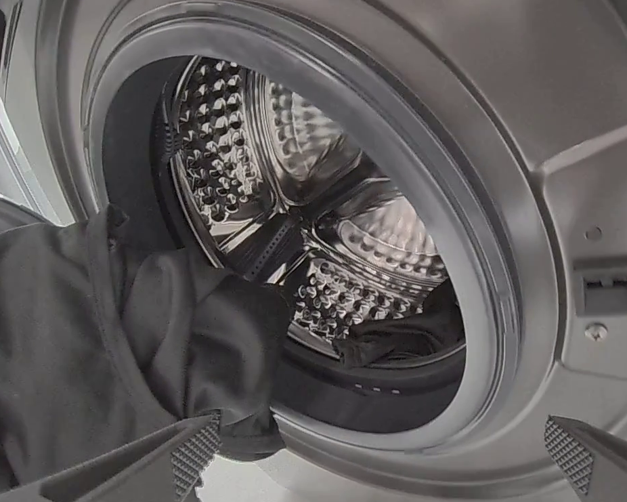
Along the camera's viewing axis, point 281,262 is 536 millimeters out.
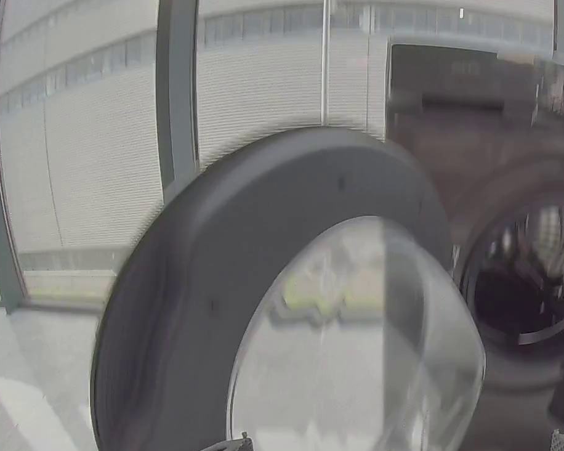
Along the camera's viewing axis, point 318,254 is 237 millimeters out.
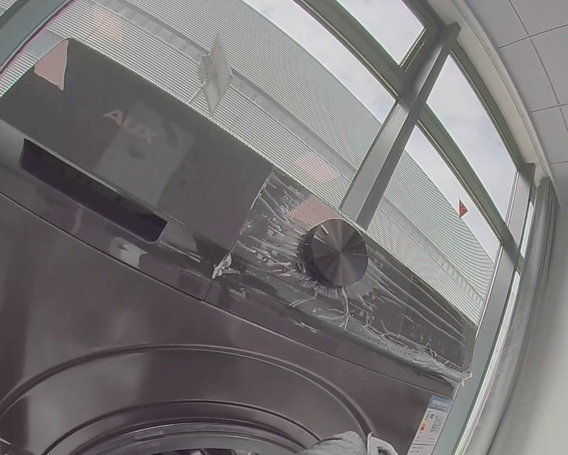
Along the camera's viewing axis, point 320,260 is 216 millimeters out.
